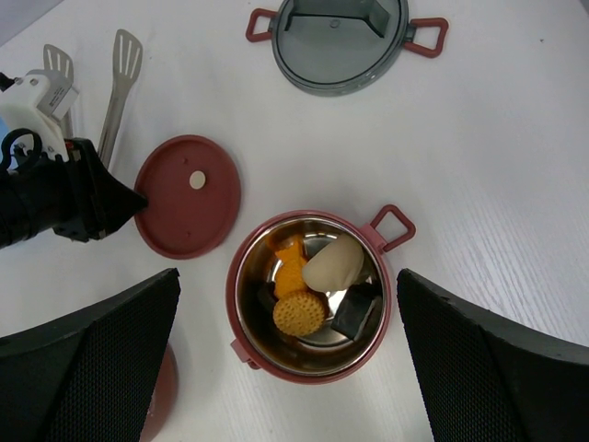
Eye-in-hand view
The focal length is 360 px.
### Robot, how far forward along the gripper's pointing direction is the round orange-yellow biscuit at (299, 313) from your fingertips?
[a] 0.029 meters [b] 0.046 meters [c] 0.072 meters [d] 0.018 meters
c

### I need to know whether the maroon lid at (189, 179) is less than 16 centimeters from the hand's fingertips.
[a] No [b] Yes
a

